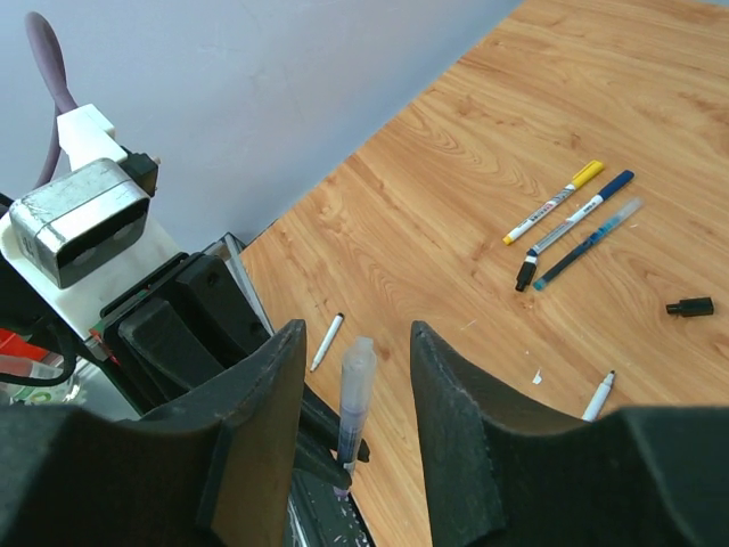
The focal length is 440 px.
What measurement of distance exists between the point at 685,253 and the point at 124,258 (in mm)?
477

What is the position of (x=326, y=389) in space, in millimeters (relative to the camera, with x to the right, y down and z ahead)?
(-43, 146, 545)

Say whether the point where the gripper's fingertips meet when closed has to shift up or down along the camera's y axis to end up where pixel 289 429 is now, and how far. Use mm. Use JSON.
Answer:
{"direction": "down", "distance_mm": 19}

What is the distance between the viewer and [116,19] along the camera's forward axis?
1.815 ft

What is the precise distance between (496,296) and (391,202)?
0.228 meters

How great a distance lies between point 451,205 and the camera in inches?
23.31

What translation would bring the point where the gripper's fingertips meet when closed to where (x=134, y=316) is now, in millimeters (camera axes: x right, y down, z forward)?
(-92, 0, 43)

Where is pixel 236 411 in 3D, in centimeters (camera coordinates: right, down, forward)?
(-2.1, 2.4, 7.4)

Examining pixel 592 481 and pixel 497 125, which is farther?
pixel 497 125

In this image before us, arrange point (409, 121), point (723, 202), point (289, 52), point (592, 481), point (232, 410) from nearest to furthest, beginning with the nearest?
point (592, 481) → point (232, 410) → point (723, 202) → point (289, 52) → point (409, 121)

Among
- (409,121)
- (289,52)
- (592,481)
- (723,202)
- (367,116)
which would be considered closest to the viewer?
(592,481)

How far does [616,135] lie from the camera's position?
523 mm

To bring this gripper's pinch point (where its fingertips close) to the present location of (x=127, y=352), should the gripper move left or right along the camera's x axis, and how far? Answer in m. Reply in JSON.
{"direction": "left", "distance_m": 0.097}

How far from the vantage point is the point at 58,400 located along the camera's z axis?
77.2 centimetres

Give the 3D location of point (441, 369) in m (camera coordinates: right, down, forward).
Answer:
(0.018, 0.022, 0.099)

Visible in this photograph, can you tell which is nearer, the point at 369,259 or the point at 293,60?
the point at 369,259

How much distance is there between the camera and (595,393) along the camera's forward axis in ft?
1.315

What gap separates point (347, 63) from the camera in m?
0.722

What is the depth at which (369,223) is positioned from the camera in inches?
25.65

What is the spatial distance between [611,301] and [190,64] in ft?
2.012

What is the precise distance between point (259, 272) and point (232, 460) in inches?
26.59

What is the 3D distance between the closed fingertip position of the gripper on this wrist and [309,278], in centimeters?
51.2

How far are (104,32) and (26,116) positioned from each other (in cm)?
15.0

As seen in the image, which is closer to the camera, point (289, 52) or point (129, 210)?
point (129, 210)

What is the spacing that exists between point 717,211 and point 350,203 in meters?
0.454

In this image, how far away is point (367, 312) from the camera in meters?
0.574

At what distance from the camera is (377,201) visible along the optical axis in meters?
0.667
